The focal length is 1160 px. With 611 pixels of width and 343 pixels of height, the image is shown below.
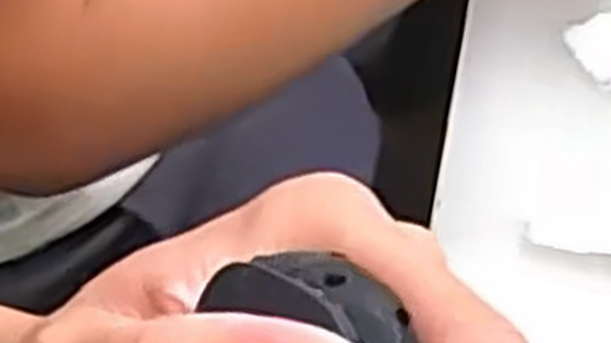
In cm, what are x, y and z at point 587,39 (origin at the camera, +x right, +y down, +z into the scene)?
(14.5, -6.8, 59.1)

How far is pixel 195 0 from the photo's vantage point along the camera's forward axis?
0.479 meters

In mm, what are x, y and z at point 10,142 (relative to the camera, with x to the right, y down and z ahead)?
(-120, -12, 483)

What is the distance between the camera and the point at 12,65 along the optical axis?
1.518 feet

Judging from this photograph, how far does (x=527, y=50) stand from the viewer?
0.592 metres

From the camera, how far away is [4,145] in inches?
19.05

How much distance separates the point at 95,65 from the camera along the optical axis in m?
0.470

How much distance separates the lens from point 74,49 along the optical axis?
0.465 metres

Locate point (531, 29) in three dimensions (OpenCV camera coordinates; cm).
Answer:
(11.8, -7.4, 60.3)

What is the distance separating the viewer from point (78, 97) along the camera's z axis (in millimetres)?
473

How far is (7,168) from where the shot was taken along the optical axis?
1.609 feet

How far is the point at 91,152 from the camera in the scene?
19.11 inches
